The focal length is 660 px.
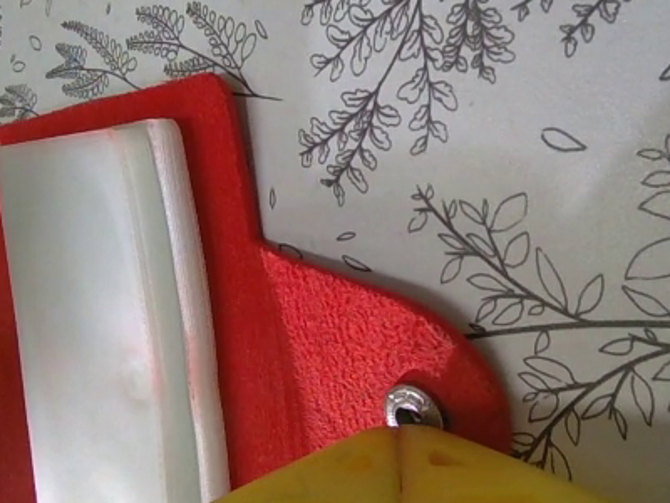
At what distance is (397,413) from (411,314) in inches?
0.59

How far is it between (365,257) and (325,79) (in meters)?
0.028

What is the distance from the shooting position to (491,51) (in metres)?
0.080

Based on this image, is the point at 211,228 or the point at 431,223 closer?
the point at 431,223

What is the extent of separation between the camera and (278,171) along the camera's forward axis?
0.109 meters

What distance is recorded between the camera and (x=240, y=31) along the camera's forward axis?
11.0cm

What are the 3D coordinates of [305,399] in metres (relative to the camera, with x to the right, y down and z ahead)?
(-0.005, 0.024, 0.110)

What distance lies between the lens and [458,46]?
0.083 metres

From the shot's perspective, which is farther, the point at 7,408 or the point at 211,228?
the point at 7,408

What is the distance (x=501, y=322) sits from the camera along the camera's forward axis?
0.281ft

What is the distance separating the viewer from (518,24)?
7.7cm

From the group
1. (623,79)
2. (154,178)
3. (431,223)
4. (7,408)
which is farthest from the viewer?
(7,408)

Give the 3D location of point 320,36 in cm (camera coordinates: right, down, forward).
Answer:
(-0.2, -3.3, 9.8)

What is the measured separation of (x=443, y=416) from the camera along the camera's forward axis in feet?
0.301

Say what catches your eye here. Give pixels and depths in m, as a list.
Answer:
- metal stud (407, 403): 0.094 m

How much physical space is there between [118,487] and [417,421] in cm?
7.6

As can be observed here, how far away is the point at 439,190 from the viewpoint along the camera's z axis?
0.089 meters

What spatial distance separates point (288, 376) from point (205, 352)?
18 millimetres
